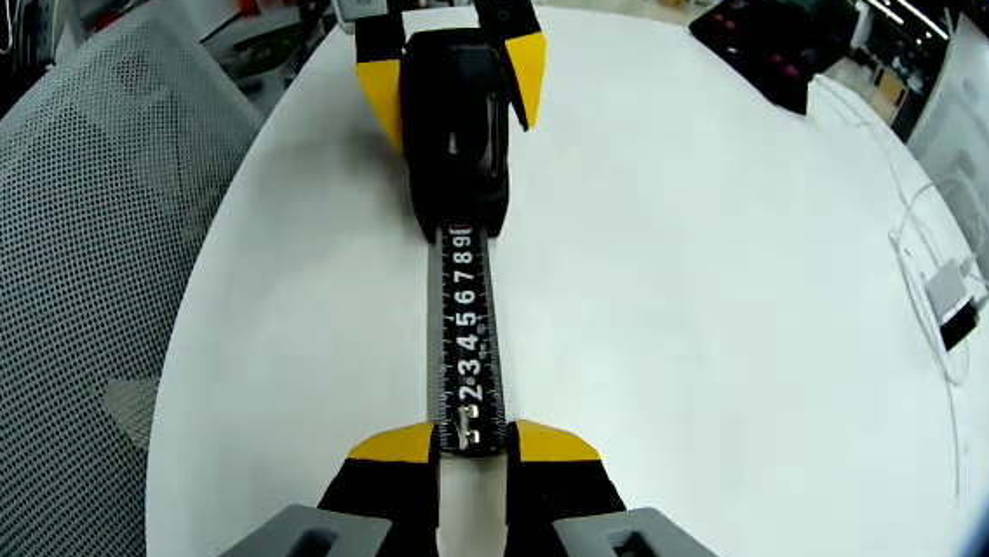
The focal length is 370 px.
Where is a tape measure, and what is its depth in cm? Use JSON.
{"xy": [472, 423], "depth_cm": 11.4}
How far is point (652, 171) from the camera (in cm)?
21.5
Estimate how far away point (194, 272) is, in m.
0.168
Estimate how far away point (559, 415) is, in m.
0.127
